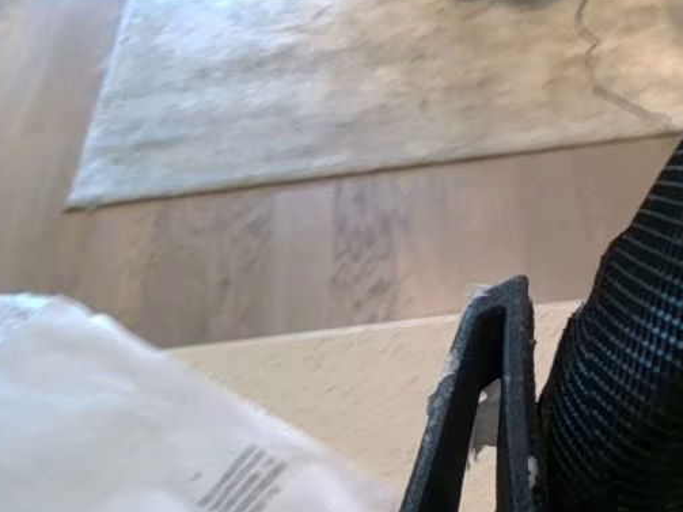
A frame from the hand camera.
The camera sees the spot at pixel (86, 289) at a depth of 194.8 centimetres.
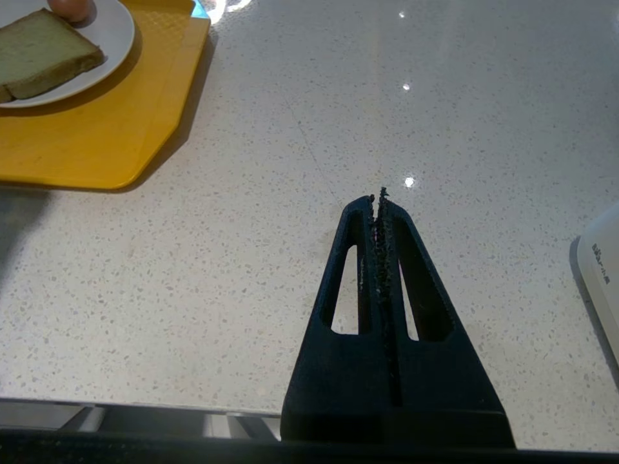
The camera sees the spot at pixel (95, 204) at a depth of 38.0 centimetres.
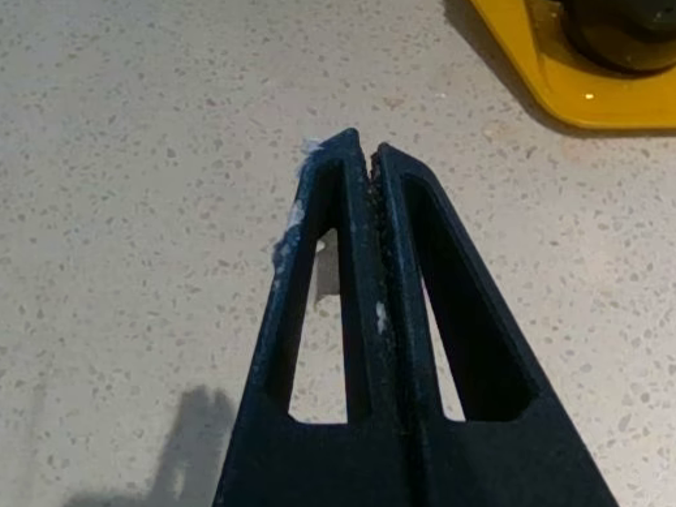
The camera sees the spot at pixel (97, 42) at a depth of 39.8 centimetres.
